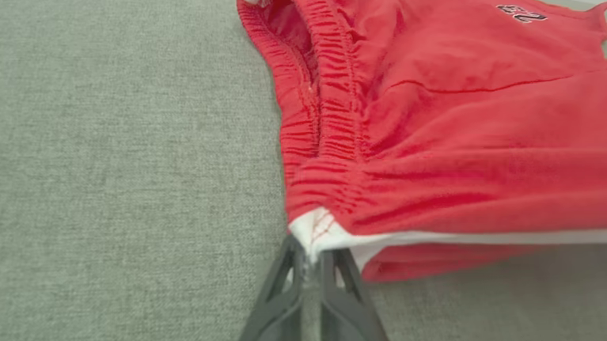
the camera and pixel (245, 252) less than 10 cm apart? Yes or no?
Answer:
no
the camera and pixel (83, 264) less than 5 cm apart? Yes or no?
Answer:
no
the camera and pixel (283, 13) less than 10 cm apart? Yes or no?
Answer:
no
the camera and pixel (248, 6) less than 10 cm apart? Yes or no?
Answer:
no
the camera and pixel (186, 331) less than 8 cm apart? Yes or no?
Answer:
no
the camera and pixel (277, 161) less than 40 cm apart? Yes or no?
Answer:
yes
